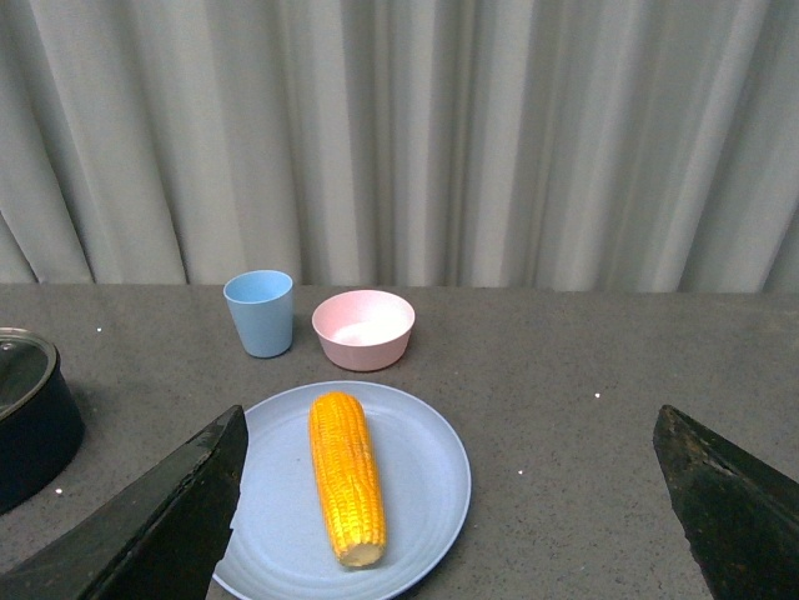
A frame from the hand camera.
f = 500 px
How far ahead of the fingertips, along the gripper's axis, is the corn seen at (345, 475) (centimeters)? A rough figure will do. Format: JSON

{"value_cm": 19}

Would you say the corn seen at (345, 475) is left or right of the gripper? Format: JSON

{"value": "left"}

